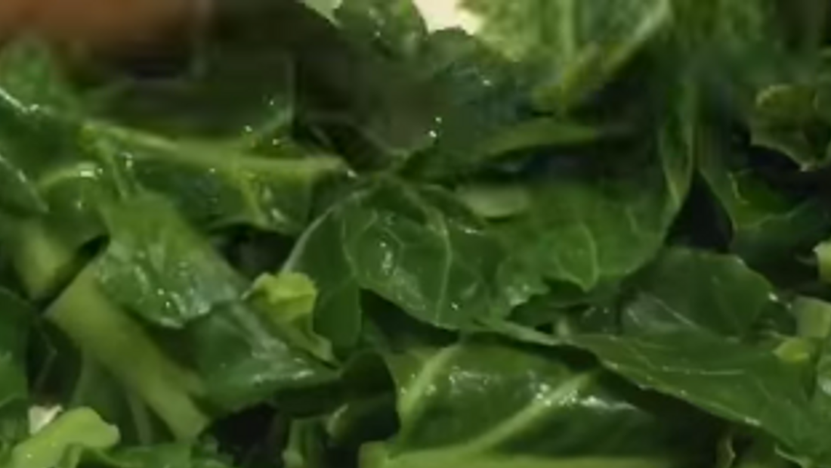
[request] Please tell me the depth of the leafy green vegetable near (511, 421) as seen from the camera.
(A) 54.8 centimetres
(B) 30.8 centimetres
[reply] A
